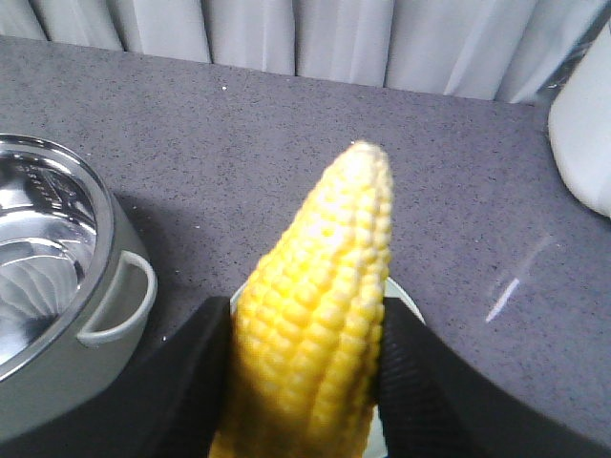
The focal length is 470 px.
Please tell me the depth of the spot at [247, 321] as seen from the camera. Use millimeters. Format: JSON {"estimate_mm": 105}
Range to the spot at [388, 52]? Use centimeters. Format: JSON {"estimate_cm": 61.3}
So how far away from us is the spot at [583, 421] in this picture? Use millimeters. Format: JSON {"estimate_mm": 392}
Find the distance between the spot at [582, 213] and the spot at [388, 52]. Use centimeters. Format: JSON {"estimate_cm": 30.1}
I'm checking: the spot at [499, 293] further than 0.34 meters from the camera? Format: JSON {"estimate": true}
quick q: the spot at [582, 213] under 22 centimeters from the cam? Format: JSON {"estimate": false}
